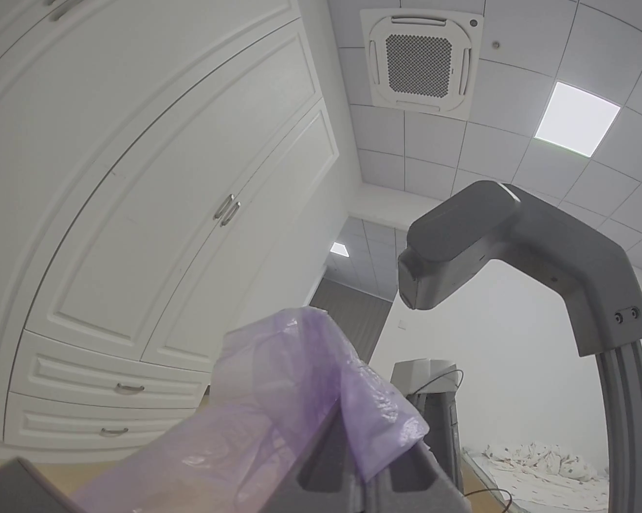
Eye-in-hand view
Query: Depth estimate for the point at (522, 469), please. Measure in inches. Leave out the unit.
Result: 45.1
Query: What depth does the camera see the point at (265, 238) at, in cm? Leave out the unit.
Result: 115.9
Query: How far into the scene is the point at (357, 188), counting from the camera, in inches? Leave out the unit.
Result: 127.1
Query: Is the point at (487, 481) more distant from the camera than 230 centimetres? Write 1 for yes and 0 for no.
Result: 0
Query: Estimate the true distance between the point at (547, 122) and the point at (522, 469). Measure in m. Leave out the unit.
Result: 2.758
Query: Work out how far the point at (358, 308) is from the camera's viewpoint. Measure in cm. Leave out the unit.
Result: 676.1
